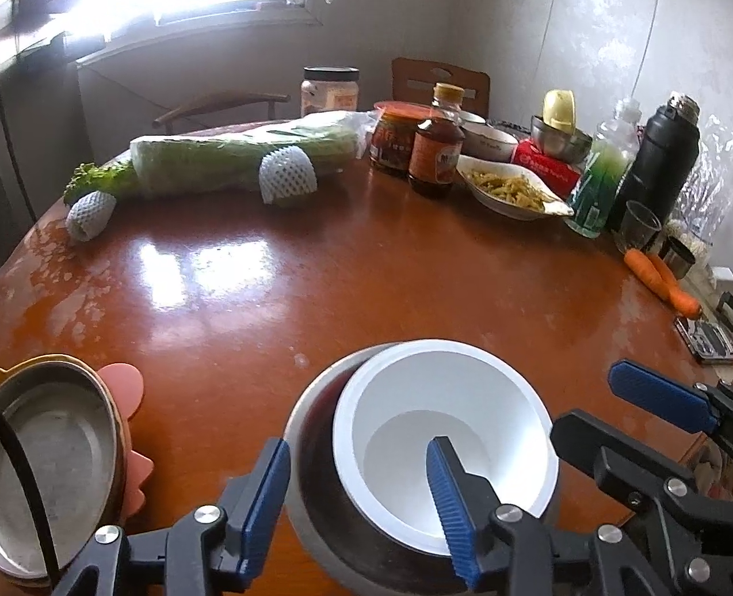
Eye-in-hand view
[INFO] depth of the spot at [476, 167]: 52 centimetres
[INFO] camera depth of the spot at [100, 353]: 22 centimetres
[INFO] dist the spot at [595, 114] to the spot at [503, 170]: 68 centimetres
[INFO] dist the spot at [476, 167] to the spot at [100, 353]: 54 centimetres
[INFO] measured depth of the spot at [530, 293]: 33 centimetres
